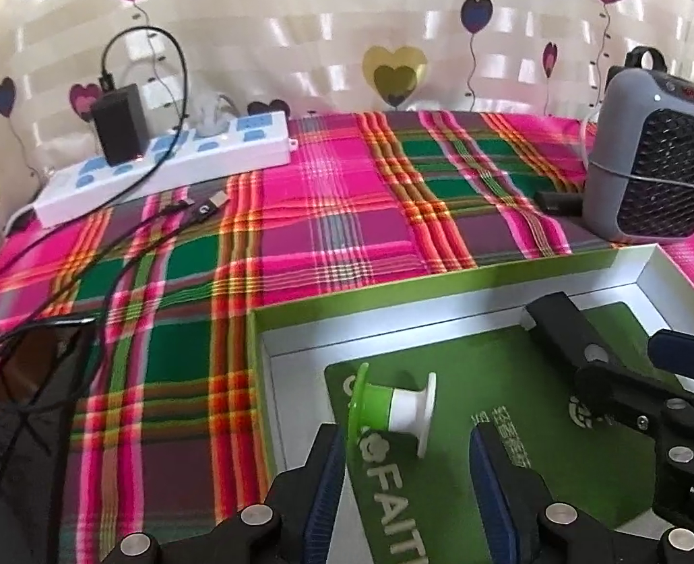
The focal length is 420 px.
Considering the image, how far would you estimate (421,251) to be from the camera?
0.257 meters

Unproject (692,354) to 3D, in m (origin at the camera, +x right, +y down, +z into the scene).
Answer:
(0.144, 0.027, 0.128)

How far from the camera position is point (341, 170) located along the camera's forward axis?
339 mm

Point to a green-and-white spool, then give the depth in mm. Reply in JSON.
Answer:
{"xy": [395, 405], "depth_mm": 151}

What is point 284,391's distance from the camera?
7.33 inches

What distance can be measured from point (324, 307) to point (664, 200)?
238 millimetres

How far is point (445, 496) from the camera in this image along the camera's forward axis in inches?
5.74

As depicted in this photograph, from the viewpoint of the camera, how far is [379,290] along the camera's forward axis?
0.615 ft

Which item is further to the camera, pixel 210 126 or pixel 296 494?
pixel 210 126

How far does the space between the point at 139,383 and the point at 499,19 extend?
464mm

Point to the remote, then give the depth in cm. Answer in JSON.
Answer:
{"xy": [559, 321], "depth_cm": 18.1}

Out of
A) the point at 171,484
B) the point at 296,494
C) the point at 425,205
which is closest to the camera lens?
the point at 296,494

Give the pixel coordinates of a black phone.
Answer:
[21,463]

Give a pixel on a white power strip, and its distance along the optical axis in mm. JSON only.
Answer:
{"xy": [168, 166], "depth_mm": 327}

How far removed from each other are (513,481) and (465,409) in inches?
3.84

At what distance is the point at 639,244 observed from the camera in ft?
0.824

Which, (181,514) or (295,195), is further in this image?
(295,195)

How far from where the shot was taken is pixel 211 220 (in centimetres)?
29.5

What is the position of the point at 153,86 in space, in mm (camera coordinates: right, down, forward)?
(-210, -210, 373)

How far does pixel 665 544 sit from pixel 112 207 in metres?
0.408

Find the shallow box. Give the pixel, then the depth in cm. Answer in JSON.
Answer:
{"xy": [451, 288], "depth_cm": 19.7}

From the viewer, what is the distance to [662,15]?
1.021 feet
